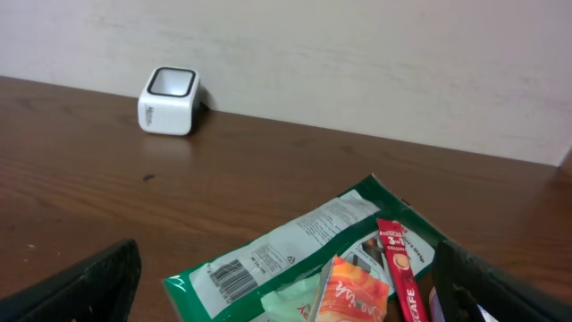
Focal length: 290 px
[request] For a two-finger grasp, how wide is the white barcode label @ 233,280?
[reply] 0.03 metres
